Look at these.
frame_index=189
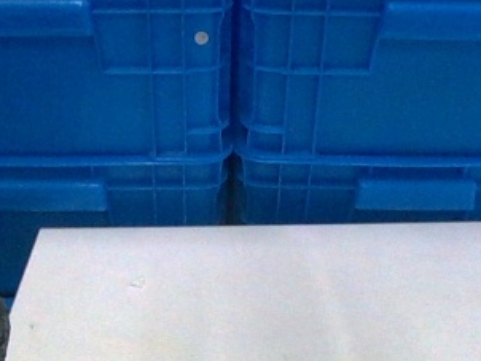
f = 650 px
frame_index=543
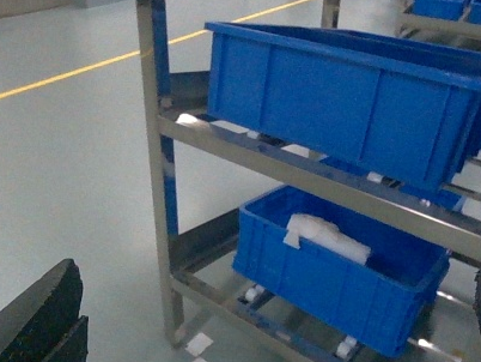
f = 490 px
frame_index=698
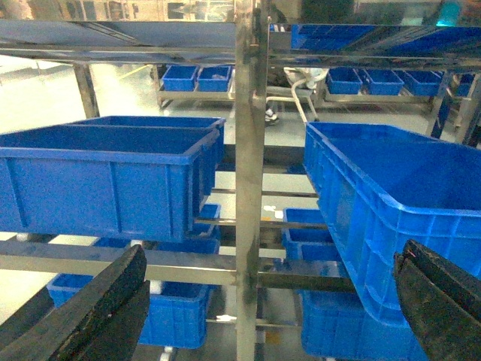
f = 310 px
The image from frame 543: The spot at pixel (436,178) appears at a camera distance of 68.2 centimetres.
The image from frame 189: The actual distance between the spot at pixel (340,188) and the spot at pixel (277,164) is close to 6.0 centimetres.
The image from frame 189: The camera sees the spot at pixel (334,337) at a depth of 44.2 centimetres.
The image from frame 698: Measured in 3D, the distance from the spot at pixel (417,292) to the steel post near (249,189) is 34.5 centimetres.
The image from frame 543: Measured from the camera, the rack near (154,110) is 90.7 centimetres away.
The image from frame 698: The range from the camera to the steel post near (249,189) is 43.1 centimetres.
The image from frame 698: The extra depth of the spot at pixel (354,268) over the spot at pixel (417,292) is 37.5 centimetres.
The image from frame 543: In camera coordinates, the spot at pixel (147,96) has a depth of 90.4 centimetres.
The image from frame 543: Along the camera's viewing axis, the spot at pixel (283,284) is 106.3 centimetres out.
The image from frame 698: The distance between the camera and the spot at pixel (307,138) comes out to 105.7 centimetres.
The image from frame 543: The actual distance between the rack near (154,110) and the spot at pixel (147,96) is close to 3.0 centimetres.
